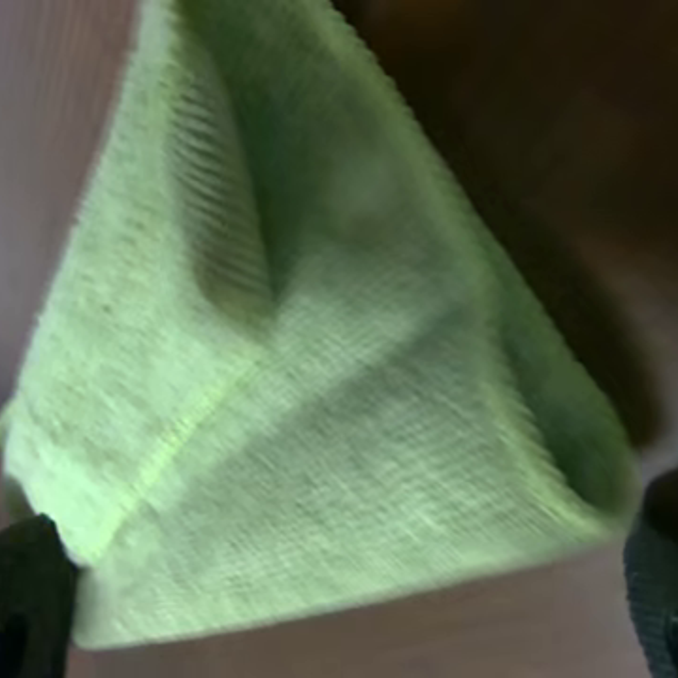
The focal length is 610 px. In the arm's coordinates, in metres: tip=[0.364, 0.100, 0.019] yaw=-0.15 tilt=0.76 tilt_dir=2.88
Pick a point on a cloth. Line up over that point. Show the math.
Cloth: pixel (309, 435)
Spot straight below the gripper: (423, 497)
Offset right in the image ≈ -0.030 m
Offset up in the image ≈ 0.002 m
Image right, in the arm's axes = (cos(yaw), sin(yaw)) = (cos(-0.15), sin(-0.15)) = (0.989, -0.149)
Image up, in the arm's axes = (-sin(yaw), cos(yaw)) = (0.149, 0.989)
Move = offset right * image right + offset up * image up = -0.030 * (0.989, -0.149) + 0.002 * (0.149, 0.989) = (-0.029, 0.006) m
Goal = tip + move = (0.364, 0.100) + (-0.029, 0.006) = (0.335, 0.106) m
Distance to move = sqrt((-0.029)^2 + 0.006^2) = 0.030 m
Lined up before moving (within 0.02 m)? 0.030 >= 0.02, so no
